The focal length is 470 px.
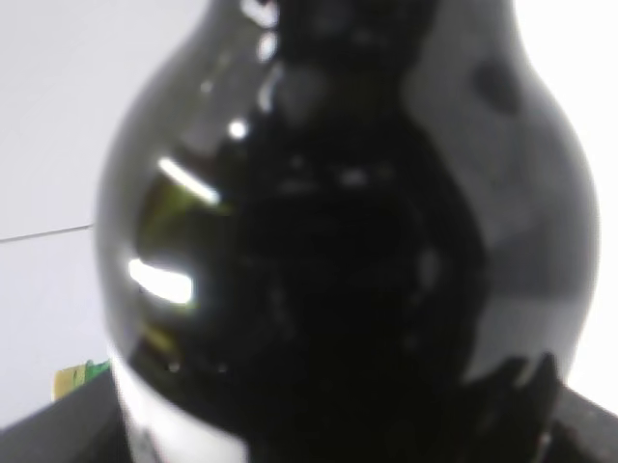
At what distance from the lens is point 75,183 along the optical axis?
1.241 feet

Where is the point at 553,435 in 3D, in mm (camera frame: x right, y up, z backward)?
(34, -31, -68)

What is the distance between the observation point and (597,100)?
0.160 m

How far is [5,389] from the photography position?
40.6 cm

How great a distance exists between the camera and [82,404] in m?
0.075

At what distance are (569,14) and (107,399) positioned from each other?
0.181 metres

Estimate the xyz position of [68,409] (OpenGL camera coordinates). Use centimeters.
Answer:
(-3.8, -3.0, -7.4)

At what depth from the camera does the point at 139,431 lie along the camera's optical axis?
7.5 centimetres

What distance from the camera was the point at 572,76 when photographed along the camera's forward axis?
0.553 feet

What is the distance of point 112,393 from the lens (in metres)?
0.080

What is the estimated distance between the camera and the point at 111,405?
75mm

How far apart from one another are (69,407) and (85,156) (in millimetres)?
339

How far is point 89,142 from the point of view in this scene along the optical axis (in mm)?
371

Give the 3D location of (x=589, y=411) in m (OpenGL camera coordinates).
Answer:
(0.044, -0.031, -0.076)
